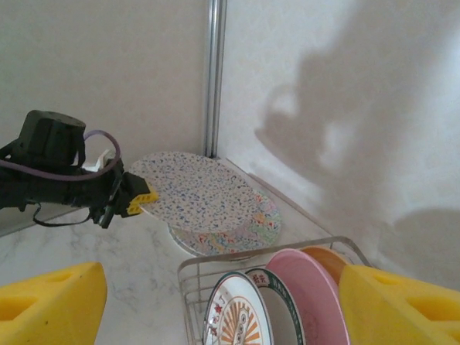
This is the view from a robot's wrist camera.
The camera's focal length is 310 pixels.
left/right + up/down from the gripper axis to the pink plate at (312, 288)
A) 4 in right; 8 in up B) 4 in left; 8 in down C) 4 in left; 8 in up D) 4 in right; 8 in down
D
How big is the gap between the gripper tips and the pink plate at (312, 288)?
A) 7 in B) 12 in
B
